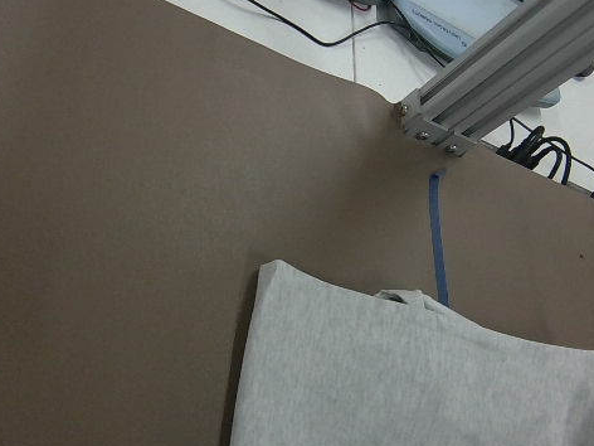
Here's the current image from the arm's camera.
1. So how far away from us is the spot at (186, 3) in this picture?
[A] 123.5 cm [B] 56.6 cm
[B]
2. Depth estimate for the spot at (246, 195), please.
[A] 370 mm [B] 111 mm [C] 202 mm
[A]
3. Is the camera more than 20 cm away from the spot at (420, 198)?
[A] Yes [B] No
[A]
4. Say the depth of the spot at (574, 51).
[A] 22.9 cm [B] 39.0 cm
[B]
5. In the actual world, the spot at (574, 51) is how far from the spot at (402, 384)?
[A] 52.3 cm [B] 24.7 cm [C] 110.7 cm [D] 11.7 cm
[B]
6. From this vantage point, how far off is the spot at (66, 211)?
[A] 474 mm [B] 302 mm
[B]
